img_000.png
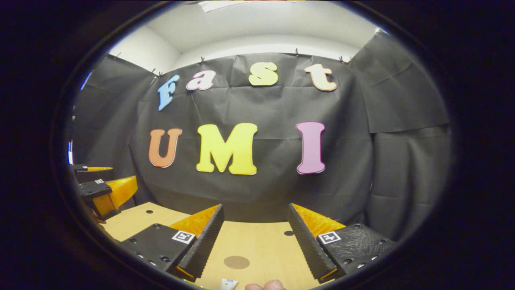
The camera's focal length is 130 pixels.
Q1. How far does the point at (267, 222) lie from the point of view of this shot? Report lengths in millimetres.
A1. 658 mm.

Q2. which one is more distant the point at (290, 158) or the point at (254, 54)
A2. The point at (254, 54).

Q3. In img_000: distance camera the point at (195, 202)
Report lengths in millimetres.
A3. 657 mm.

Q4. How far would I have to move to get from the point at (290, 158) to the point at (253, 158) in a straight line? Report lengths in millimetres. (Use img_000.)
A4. 194 mm.

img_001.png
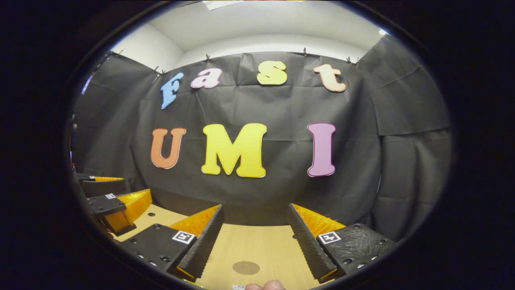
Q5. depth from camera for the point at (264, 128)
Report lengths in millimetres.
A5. 670 mm.

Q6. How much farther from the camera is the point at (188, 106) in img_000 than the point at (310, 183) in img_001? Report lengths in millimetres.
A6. 148 mm.

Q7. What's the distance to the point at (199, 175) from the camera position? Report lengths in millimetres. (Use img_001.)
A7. 667 mm.

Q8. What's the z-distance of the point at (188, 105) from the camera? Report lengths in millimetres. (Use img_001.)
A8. 746 mm.

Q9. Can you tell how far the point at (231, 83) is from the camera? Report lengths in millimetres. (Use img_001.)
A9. 739 mm.

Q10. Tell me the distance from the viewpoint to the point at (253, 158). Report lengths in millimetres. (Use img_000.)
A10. 687 mm.

